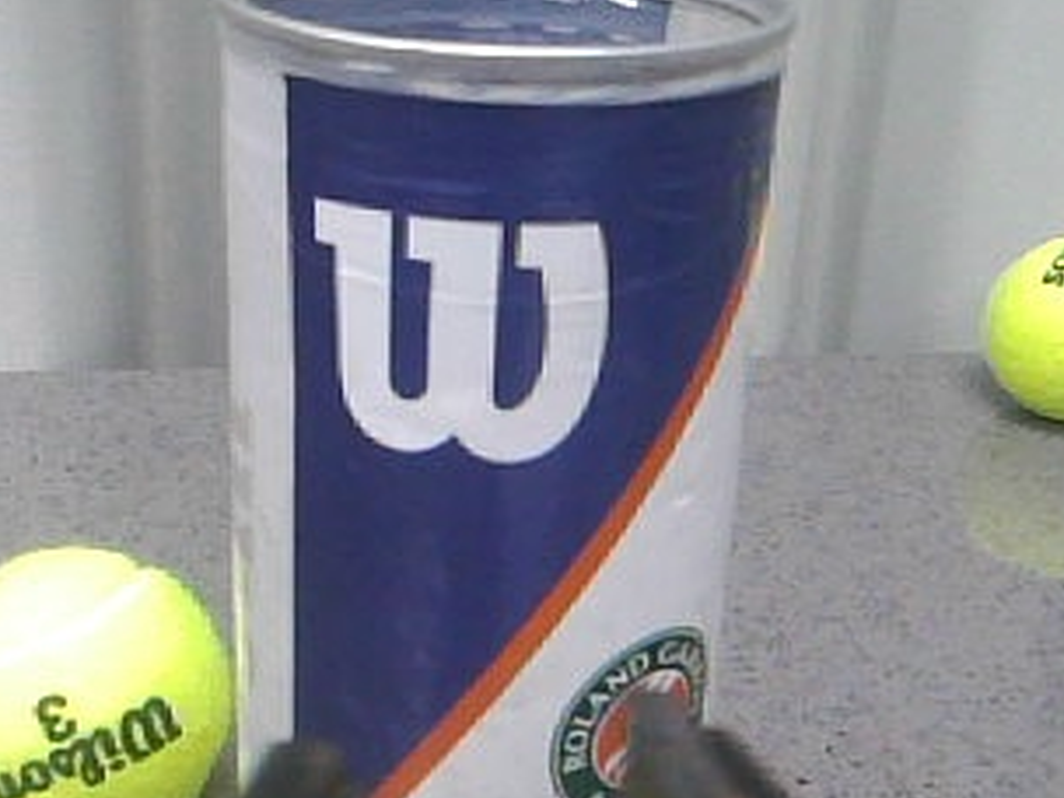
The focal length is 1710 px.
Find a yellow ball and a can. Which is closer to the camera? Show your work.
Yellow ball: at (71, 684), depth ≈ 35.4 cm
Can: at (498, 145), depth ≈ 19.3 cm
Comparison: 19.3 < 35.4
Closer to the camera: can
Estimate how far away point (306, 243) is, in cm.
20.7
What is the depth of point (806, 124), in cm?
65.8
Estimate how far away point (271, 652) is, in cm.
23.8
